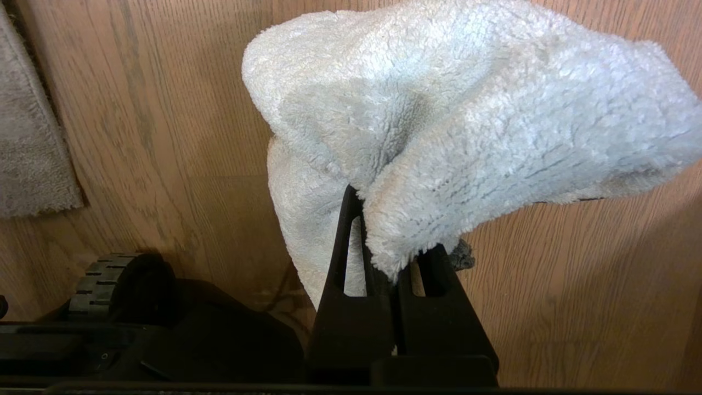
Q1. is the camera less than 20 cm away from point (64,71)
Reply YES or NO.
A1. NO

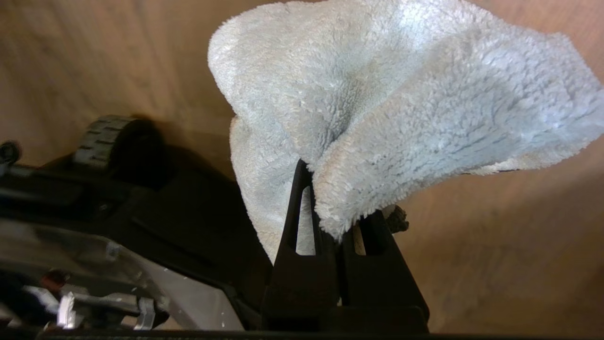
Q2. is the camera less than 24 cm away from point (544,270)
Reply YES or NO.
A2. NO

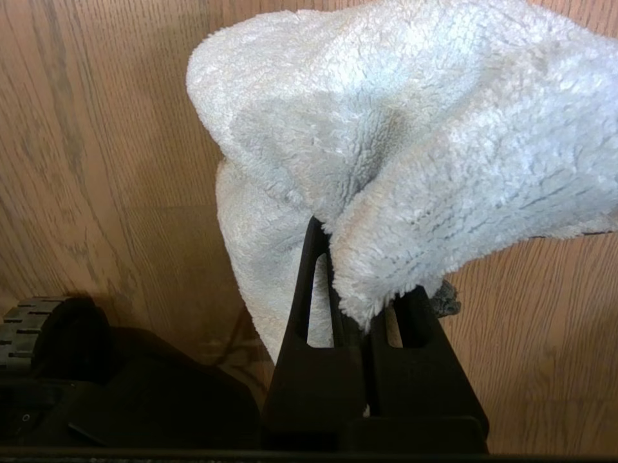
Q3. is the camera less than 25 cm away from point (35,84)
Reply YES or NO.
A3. NO

